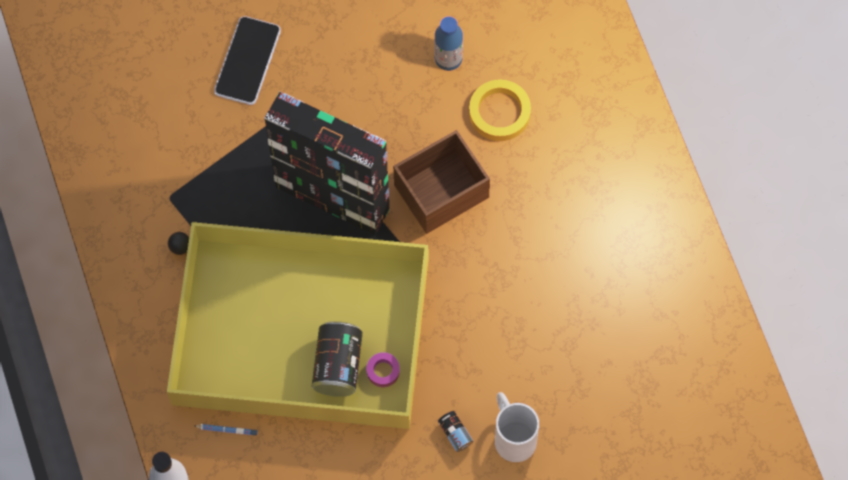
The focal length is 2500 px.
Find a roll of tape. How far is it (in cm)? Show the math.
Location: (504, 89)
Opposite edges: (469, 110), (530, 110)
Apparent size = 530 - 469 = 61 px
Physical size: about 10.6 cm
Distance from the camera = focal length * physical size / apparent size = 2500 * 10.6 / 61 = 434.4 cm
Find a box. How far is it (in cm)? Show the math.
Location: (328, 162)
Opposite edges: (267, 134), (388, 191)
Apparent size = sqrt((388 - 267)^2 + (191 - 134)^2) = 134 px
Physical size: about 23.1 cm
Distance from the camera = focal length * physical size / apparent size = 2500 * 23.1 / 134 = 431.0 cm
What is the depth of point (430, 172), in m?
4.306
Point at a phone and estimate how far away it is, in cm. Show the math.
Location: (247, 60)
Opposite edges: (227, 53), (267, 67)
Apparent size = sqrt((267 - 227)^2 + (67 - 53)^2) = 42 px
Physical size: about 7.7 cm
Distance from the camera = focal length * physical size / apparent size = 2500 * 7.7 / 42 = 458.3 cm
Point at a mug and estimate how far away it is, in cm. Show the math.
Location: (515, 430)
Opposite edges: (515, 461), (518, 403)
Apparent size = sqrt((518 - 515)^2 + (461 - 403)^2) = 58 px
Physical size: about 9.9 cm
Distance from the camera = focal length * physical size / apparent size = 2500 * 9.9 / 58 = 426.7 cm
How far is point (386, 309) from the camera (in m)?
4.219
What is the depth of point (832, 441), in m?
4.852
